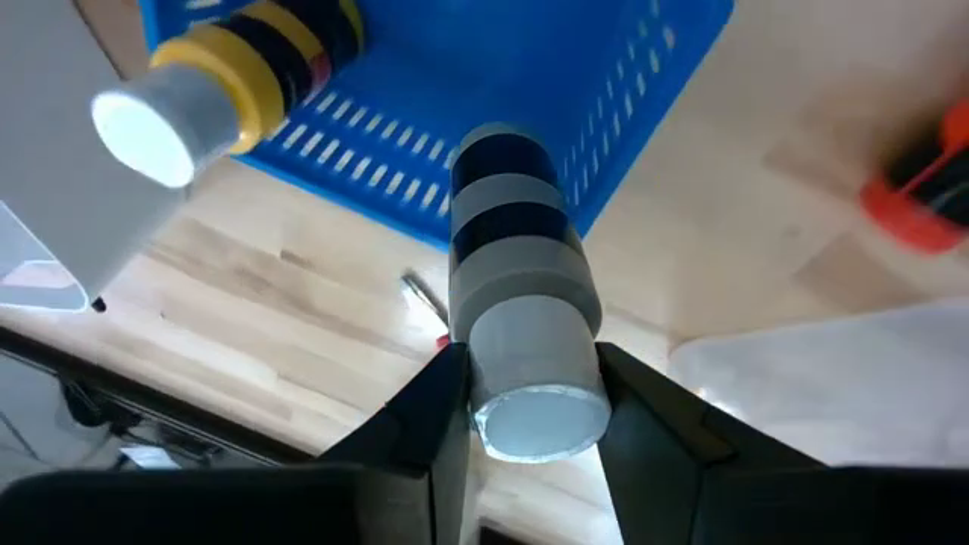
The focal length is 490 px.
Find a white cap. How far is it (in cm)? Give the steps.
Position in the image: (167, 121)
Edge pixels: (113, 152), (229, 100)
Size in the image = √((229 − 113)² + (152 − 100)²) = 127 px
Real size ≈ 3.3 cm
Distance = focal length × real size / size in the image = 490 × 3.3 / 127 = 12.7 cm
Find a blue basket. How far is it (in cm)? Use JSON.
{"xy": [570, 68], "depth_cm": 18.1}
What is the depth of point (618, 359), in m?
0.095
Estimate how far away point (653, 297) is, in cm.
24.6
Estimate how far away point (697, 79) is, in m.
0.174
